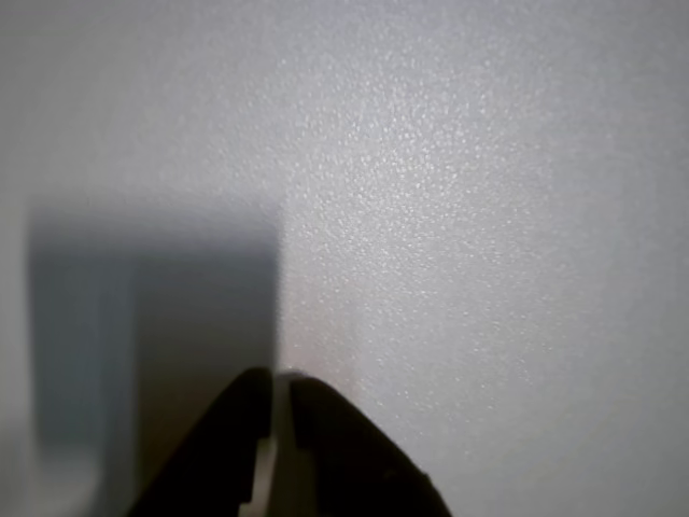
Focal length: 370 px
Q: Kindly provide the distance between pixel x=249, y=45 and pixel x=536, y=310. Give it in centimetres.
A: 7.7
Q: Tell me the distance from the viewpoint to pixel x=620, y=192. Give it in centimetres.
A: 7.6
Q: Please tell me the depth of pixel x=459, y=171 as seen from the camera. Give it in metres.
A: 0.074
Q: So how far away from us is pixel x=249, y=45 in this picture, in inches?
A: 2.8
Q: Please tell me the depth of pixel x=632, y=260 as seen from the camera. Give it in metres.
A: 0.077
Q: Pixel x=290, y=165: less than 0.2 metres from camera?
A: yep
